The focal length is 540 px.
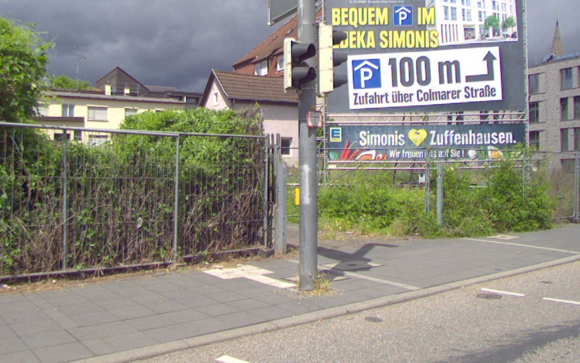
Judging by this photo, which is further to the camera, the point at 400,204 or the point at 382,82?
the point at 382,82

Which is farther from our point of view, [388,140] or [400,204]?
[388,140]

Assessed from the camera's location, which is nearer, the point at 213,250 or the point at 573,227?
the point at 213,250

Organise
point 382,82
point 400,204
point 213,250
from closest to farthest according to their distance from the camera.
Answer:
point 213,250
point 400,204
point 382,82

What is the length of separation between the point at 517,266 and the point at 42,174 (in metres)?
7.18

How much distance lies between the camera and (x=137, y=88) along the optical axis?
220ft

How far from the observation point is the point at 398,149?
1649 centimetres

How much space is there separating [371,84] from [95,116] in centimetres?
3799

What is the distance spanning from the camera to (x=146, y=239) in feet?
24.9

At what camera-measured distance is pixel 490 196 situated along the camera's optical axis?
13.9 meters

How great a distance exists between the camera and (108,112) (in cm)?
4886

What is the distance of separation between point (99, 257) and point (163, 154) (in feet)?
5.97

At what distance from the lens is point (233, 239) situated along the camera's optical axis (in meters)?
8.75

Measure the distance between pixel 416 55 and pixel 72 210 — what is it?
12.4 metres

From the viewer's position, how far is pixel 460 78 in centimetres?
1667

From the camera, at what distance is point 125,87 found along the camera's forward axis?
5432 cm

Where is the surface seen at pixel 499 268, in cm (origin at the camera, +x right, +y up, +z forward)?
(315, -126, 859)

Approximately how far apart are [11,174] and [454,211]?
958cm

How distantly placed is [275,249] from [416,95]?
908cm

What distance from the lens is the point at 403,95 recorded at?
16467mm

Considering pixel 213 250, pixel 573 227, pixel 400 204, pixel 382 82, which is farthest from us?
pixel 382 82

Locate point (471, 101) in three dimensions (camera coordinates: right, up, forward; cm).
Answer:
(534, 230, 1669)

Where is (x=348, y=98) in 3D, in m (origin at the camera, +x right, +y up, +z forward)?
(1.71, 2.40, 16.36)
